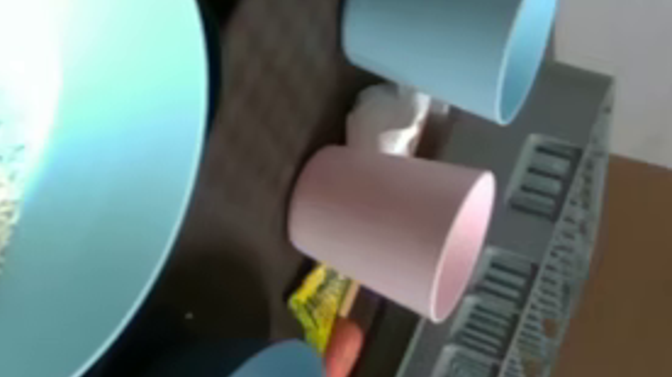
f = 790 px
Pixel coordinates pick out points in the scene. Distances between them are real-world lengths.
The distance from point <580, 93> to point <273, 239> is 33.6 cm.
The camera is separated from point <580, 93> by 63.4 cm.
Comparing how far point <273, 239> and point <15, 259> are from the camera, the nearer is point <15, 259>.
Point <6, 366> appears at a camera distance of 18.4 cm.
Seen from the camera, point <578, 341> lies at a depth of 109.2 cm.
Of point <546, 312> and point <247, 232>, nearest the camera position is point <247, 232>.
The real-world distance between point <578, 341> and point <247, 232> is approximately 83.2 cm.
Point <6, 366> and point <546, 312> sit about 82.5 cm from each other.
